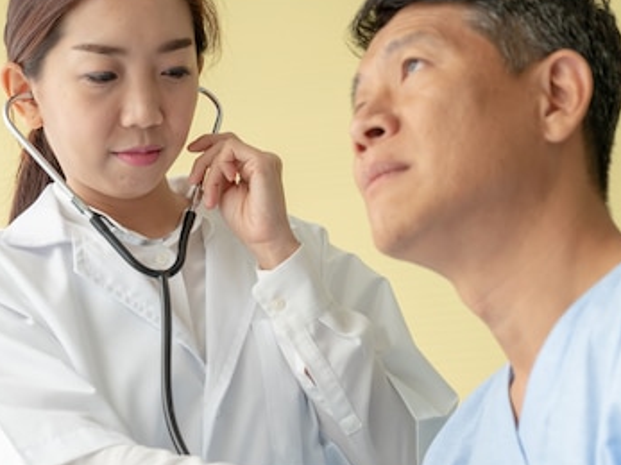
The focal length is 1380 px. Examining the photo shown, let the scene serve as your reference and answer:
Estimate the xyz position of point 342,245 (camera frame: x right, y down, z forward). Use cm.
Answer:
(7, 3, 303)

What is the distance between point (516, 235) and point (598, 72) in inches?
7.7

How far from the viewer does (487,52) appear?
54.2 inches

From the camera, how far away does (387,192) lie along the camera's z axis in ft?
4.41

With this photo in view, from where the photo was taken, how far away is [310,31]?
316 centimetres

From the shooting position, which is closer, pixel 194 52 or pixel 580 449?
pixel 580 449

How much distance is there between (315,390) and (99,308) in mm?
281

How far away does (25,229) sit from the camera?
1701 millimetres

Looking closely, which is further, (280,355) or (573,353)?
(280,355)

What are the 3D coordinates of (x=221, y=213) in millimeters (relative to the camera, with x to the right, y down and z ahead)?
(-115, -24, 1778)

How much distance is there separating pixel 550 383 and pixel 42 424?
1.78ft

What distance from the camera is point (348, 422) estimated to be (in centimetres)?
163

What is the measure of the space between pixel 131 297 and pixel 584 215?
583mm

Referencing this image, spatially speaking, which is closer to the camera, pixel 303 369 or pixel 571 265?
pixel 571 265

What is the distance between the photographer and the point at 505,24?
1.39 meters

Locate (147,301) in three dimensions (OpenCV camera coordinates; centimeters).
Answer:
(-20, 8, 165)

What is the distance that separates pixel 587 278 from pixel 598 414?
0.15 metres

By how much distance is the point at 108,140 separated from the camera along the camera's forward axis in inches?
64.1

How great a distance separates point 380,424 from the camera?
67.2 inches

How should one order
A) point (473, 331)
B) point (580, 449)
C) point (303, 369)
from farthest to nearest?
point (473, 331), point (303, 369), point (580, 449)

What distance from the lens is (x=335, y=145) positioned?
3.08 meters

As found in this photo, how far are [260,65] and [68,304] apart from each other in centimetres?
160

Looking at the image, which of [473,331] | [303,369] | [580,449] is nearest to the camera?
[580,449]
